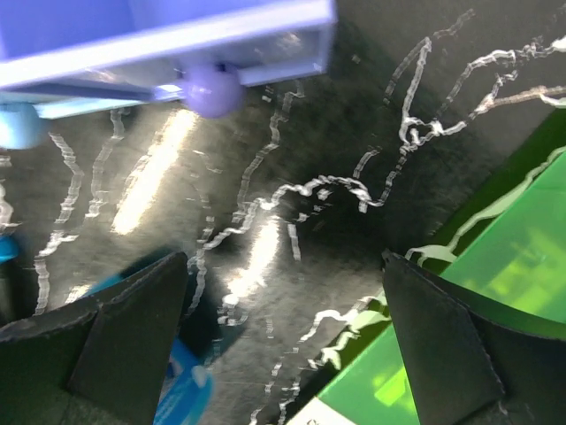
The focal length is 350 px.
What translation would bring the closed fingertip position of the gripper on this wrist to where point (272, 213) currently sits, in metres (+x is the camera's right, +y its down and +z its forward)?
(-0.004, -0.020, 0.005)

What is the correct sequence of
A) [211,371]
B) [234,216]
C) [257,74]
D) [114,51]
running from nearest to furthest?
[114,51] < [257,74] < [234,216] < [211,371]

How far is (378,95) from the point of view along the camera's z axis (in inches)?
5.29

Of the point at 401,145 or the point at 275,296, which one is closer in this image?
the point at 401,145

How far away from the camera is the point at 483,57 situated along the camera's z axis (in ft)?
0.412

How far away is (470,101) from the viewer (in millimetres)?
130

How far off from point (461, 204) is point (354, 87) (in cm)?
6.4

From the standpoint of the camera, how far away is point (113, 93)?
0.400 ft

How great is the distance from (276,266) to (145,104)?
9.2cm

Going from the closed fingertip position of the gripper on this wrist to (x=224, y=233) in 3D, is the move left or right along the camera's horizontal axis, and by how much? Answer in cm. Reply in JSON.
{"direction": "left", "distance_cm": 2.7}

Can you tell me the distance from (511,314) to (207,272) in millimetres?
126

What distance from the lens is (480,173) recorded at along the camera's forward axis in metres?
0.137

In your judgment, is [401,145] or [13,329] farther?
[401,145]

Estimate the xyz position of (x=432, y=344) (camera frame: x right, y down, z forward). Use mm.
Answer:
(42, 37, 99)

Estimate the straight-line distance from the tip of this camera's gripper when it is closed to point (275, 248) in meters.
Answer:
0.011

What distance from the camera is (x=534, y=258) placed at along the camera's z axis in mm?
143

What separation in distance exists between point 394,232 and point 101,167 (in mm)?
136

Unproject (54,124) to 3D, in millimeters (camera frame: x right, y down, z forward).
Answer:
(-106, -42, 157)

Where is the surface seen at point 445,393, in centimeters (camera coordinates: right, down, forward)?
(4.2, 4.7, 9.1)

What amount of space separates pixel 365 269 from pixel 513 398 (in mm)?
91

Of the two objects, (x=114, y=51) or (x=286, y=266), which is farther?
(x=286, y=266)

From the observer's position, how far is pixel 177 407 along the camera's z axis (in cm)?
13.7

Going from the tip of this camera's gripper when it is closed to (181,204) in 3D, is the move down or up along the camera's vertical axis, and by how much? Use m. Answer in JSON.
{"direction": "up", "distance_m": 0.025}

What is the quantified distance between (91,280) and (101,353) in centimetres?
11.2

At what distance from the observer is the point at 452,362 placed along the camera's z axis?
88mm

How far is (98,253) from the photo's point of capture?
6.83 inches

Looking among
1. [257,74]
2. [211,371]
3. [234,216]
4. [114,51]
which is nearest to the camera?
[114,51]
